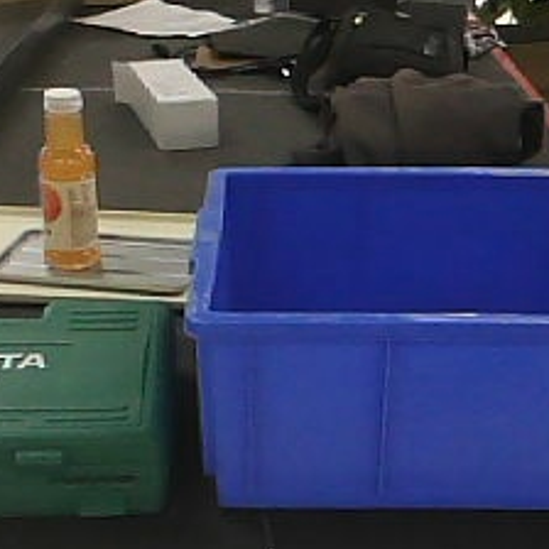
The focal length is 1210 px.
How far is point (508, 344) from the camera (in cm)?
85.9
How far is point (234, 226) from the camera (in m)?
1.174
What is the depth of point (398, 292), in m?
1.201
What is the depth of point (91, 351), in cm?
103.8
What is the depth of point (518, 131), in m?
1.600
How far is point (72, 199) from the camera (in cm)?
133.0
